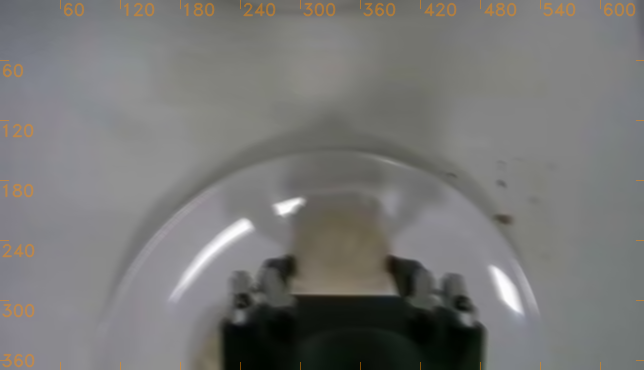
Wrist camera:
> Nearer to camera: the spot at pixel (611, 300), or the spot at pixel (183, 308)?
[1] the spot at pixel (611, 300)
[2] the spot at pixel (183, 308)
2
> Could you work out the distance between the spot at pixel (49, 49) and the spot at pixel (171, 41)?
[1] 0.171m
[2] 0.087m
2
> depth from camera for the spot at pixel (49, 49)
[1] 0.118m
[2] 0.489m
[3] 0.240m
3
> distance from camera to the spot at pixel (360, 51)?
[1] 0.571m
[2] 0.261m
2
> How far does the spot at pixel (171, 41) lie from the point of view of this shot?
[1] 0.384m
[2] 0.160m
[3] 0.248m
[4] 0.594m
3
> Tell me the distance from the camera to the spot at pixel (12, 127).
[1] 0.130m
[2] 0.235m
2
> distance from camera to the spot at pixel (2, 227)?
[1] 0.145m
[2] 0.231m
2
